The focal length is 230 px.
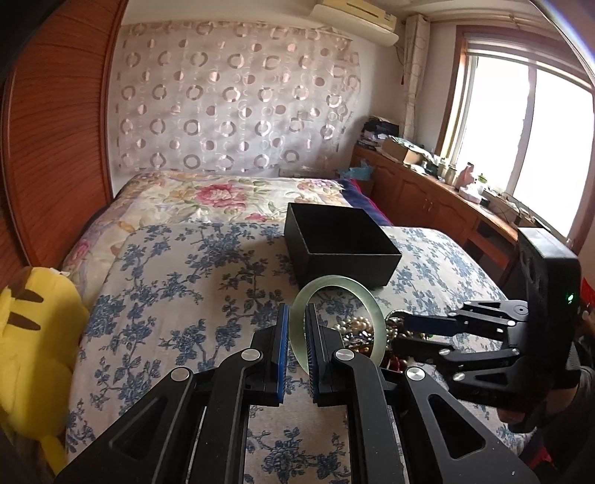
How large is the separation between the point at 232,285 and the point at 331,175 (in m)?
2.198

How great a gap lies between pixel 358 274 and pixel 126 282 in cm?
29.1

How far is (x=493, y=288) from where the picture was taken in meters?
0.346

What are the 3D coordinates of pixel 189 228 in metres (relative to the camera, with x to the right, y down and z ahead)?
(-0.173, -0.040, 0.338)

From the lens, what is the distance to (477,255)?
1275mm

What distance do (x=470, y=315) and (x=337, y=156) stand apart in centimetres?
227.1

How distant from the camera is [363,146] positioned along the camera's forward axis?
2090 mm

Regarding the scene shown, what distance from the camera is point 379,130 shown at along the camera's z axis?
74.57 inches

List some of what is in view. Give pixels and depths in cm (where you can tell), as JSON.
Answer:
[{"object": "blue-flowered bedspread", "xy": [179, 283], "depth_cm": 24.5}, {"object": "wooden headboard", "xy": [56, 149]}, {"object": "pale green jade bangle", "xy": [335, 280]}, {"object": "yellow plush toy", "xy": [34, 335]}]

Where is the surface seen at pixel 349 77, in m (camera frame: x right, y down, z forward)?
(0.505, -1.698, 1.688)

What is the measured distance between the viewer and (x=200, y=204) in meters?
1.000

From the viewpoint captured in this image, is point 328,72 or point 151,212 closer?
point 151,212

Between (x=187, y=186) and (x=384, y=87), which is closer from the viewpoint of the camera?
(x=187, y=186)

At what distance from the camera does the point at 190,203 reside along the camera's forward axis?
101.1 centimetres

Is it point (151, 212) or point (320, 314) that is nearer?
point (320, 314)

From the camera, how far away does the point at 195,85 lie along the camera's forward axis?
1.400 m

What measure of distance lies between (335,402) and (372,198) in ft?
7.005

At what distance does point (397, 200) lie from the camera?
67.62 inches
